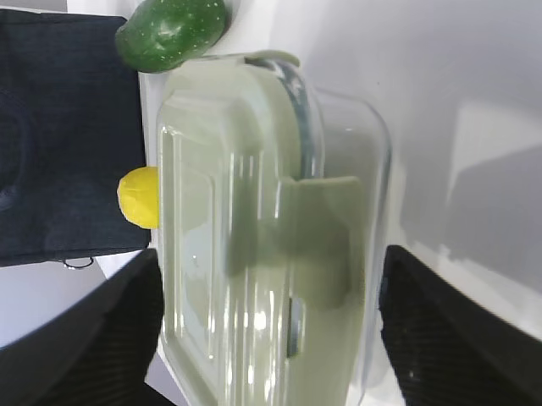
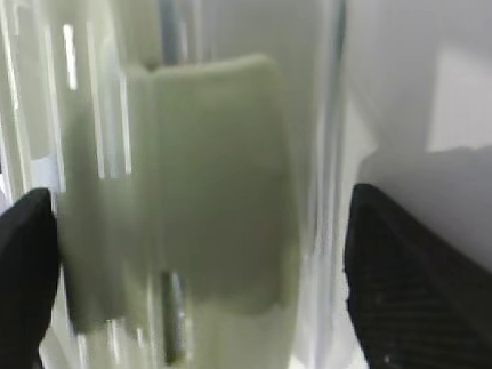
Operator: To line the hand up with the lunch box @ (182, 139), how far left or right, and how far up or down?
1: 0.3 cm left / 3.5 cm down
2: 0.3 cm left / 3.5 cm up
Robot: 2
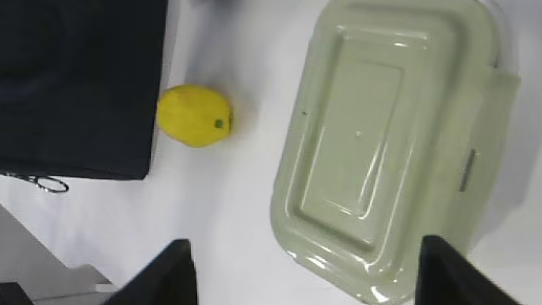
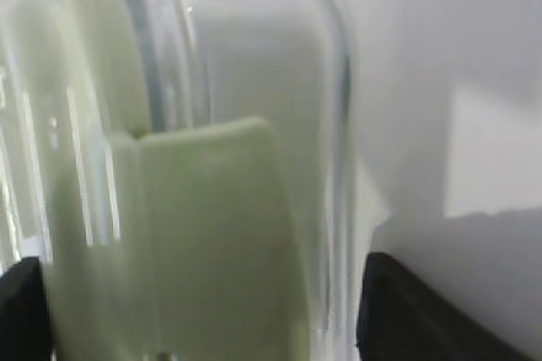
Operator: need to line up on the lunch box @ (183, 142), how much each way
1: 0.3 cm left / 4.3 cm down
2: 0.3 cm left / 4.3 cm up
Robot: 2
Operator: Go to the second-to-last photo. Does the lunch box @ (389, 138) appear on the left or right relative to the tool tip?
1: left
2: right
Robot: 2
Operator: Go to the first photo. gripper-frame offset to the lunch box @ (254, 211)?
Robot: 0.4 cm left / 1.9 cm up / 0.4 cm forward
